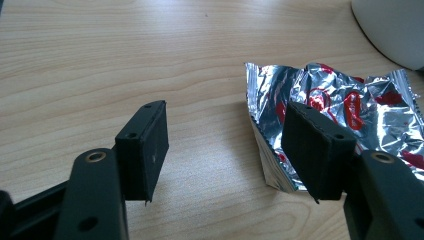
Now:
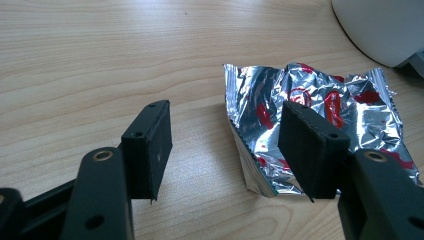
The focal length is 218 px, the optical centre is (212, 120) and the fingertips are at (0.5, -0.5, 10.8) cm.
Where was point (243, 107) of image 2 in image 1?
[263, 105]
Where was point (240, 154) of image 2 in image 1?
[260, 150]
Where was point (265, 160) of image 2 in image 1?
[285, 157]
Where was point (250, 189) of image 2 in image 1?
[269, 184]
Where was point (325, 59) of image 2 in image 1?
[345, 61]
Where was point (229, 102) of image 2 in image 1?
[250, 99]
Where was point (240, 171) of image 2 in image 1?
[260, 167]
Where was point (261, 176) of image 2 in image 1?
[281, 172]
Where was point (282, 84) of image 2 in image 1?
[301, 84]
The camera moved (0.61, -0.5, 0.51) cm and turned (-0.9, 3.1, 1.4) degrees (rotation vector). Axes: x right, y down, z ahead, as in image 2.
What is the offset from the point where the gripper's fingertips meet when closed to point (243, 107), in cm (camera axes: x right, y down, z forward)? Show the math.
Match in image 1: (263, 105)
Lens distortion: small
With the camera's turn undone = (263, 105) rotated by (0.9, -3.1, -1.4) degrees = (250, 101)
Shift in x = 250 - 243 = 7 px, too small to triangulate
Depth ~ 14.4 cm
Right of the camera = (x - centre x) * depth / focal length = (243 - 212) * 14.4 / 218 = 2.0 cm
Down from the camera = (y - centre y) * depth / focal length = (107 - 120) * 14.4 / 218 = -0.9 cm
From the fingertips = (right, down, depth) - fingertips = (2.0, -0.9, 14.4) - (0.5, -0.5, 10.8) = (1.5, -0.4, 3.6) cm
Between the fingers? no
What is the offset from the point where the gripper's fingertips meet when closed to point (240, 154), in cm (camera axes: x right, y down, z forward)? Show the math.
Match in image 1: (260, 150)
Lens distortion: small
With the camera's turn undone = (260, 150) rotated by (0.9, -3.1, -1.4) degrees = (248, 145)
Shift in y = 145 - 154 = -9 px, too small to triangulate
Depth ~ 13.5 cm
Right of the camera = (x - centre x) * depth / focal length = (240 - 212) * 13.5 / 218 = 1.7 cm
Down from the camera = (y - centre y) * depth / focal length = (154 - 120) * 13.5 / 218 = 2.1 cm
From the fingertips = (right, down, depth) - fingertips = (1.7, 2.1, 13.5) - (0.5, -0.5, 10.8) = (1.2, 2.6, 2.7) cm
Between the fingers? no
